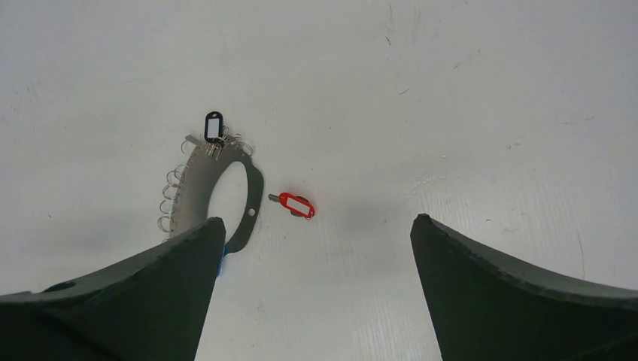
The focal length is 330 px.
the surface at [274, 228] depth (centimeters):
40.2
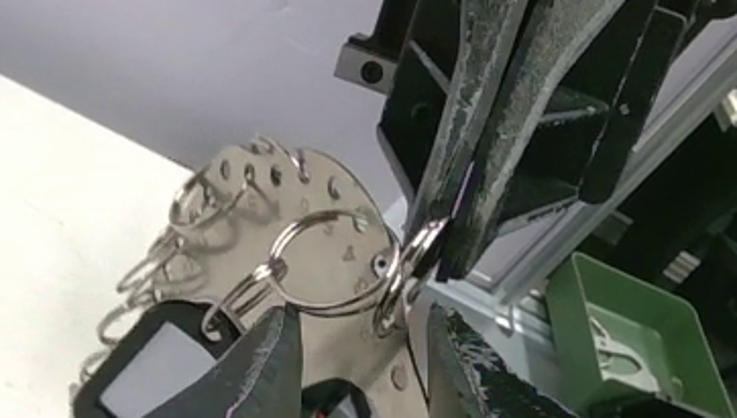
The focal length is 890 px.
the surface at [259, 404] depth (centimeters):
10.1
